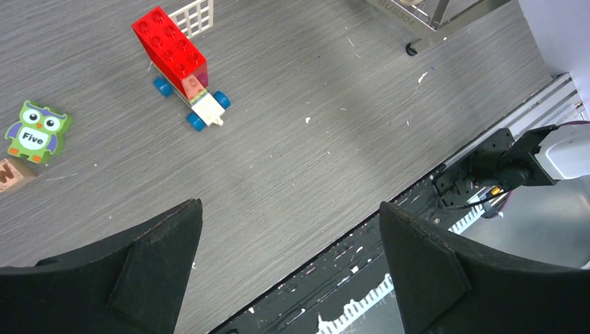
Distance from the claw tips to the orange block at (17, 175) is estimated at 38.6cm.
